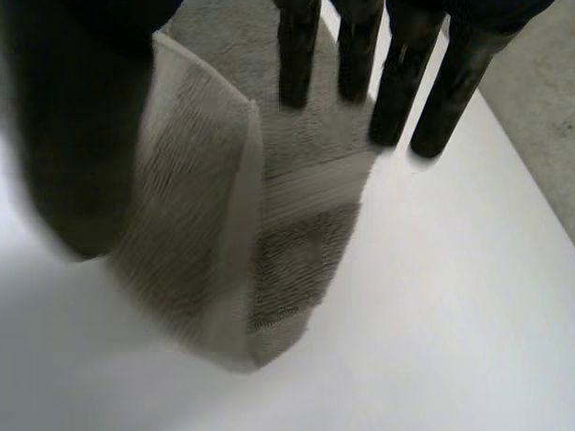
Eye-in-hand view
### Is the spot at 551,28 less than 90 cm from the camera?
yes

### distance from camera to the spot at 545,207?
58 cm

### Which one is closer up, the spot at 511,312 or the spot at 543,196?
the spot at 511,312

